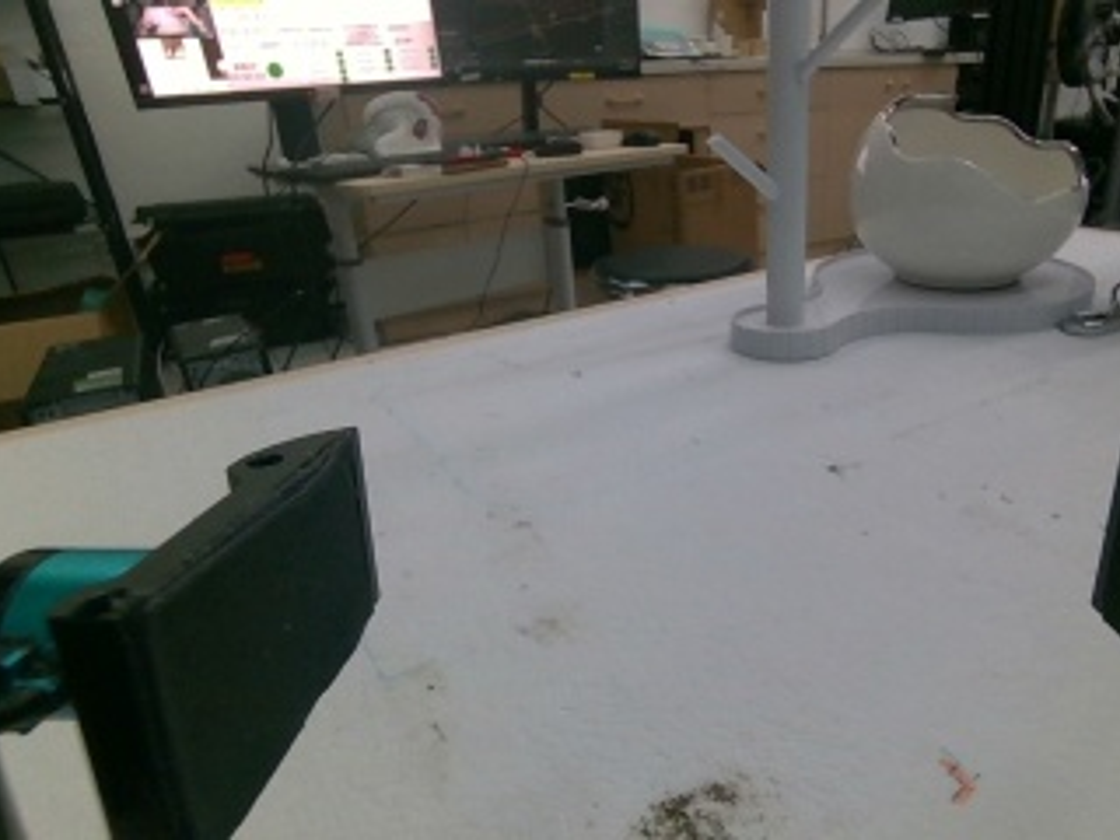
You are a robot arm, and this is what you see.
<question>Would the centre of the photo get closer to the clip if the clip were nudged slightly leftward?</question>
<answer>Yes</answer>
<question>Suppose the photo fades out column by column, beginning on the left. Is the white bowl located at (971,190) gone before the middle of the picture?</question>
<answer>No</answer>
